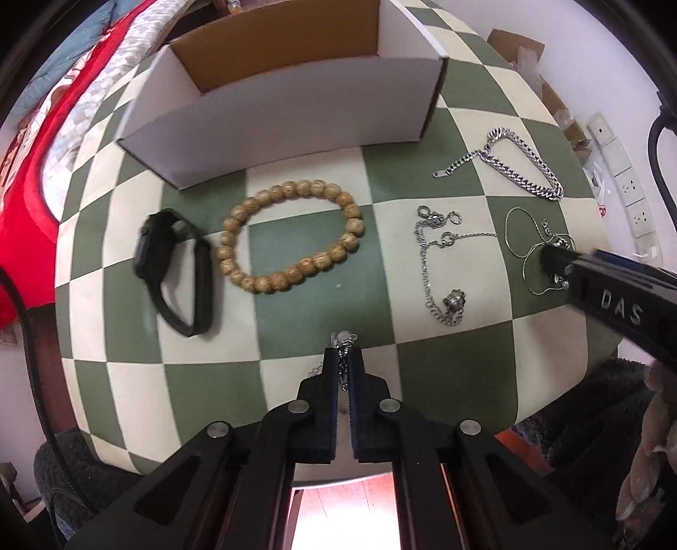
Operator: What is the depth value of point (417,207) in inches? Format: JSON
Robot: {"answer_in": 6}
Operator: Tell me the distance between the camera and point (530,416). I need it in inches. Format: JSON
Robot: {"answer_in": 5}
Operator: Distance of point (123,243) from the lens in inches? Format: JSON
Robot: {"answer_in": 6}
Operator: Say the depth of point (540,159). I need it in inches. Format: JSON
Robot: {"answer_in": 6}
Operator: How far do you reckon point (328,327) is from point (180,226) in inches? Format: JSON
Robot: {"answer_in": 5}
Operator: Looking at this photo, what's the depth of point (328,327) in inches? Format: JSON
Robot: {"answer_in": 5}
Operator: distance from point (334,269) to point (123,243) in inches? Format: JSON
Robot: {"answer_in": 7}
Operator: Give me the depth of point (180,226). I need it in inches. Format: JSON
Robot: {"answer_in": 6}
